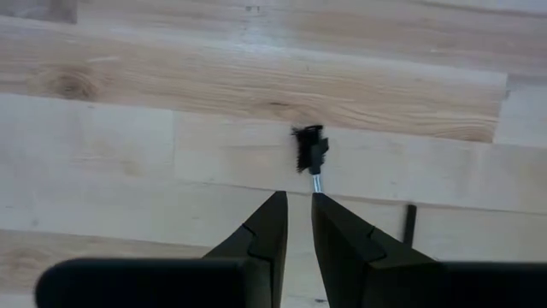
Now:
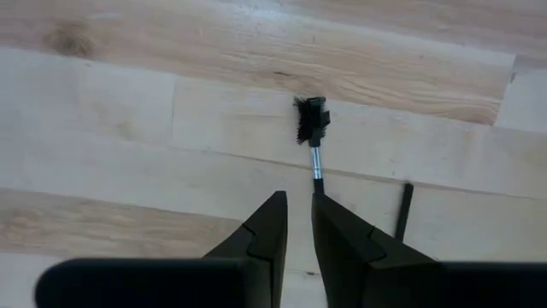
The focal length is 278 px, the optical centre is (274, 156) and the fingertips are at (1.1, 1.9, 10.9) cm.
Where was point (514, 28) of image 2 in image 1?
[505, 49]
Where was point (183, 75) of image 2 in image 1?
[182, 111]
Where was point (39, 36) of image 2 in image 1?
[42, 81]
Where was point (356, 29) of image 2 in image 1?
[350, 58]
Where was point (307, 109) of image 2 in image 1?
[305, 137]
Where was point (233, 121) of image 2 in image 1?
[233, 153]
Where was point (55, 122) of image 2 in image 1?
[59, 163]
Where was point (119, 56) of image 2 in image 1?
[121, 97]
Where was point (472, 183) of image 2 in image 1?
[475, 201]
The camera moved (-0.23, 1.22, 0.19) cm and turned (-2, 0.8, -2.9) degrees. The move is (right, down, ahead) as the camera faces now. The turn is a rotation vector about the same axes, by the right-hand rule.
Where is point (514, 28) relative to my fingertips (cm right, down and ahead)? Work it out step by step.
Same point in image 1: (505, 49)
Lens distortion: small
Corrected for the turn = (505, 49) rotated by (2, -0.8, 2.9) degrees = (507, 51)
Shift in y = 51 - 28 = 23 px
Pixels from centre = 51 - 156 = -105 px
Depth = (focal length * move down - pixels from centre * move ahead) / shift = (278 * 1.22 - (-105) * 0.19) / 23 = (339.16 - (-19.95)) / 23 = 359.11 / 23 = 15.6 cm
Right of the camera = (x - centre x) * depth / focal length = (514 - 274) * 15.6 / 278 = 13.5 cm
Down from the camera = (y - centre y) * depth / focal length = (28 - 156) * 15.6 / 278 = -7.2 cm
Offset = (right, down, depth) - fingertips = (13.5, -7.2, 15.6) - (1.1, 1.9, 10.9) = (12.4, -9.1, 4.7) cm
Between the fingers? no
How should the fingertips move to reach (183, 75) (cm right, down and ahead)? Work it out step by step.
Same point in image 1: (182, 111)
Lens distortion: small
Corrected for the turn = (182, 111) rotated by (2, -0.8, 2.9) degrees = (180, 96)
Shift in y = 96 - 75 = 21 px
Pixels from centre = 96 - 156 = -60 px
Depth = (focal length * move down - pixels from centre * move ahead) / shift = (278 * 1.22 - (-60) * 0.19) / 21 = (339.16 - (-11.4)) / 21 = 350.56 / 21 = 16.7 cm
Right of the camera = (x - centre x) * depth / focal length = (183 - 274) * 16.7 / 278 = -5.5 cm
Down from the camera = (y - centre y) * depth / focal length = (75 - 156) * 16.7 / 278 = -4.9 cm
Offset = (right, down, depth) - fingertips = (-5.5, -4.9, 16.7) - (1.1, 1.9, 10.9) = (-6.6, -6.8, 5.8) cm
Between the fingers? no
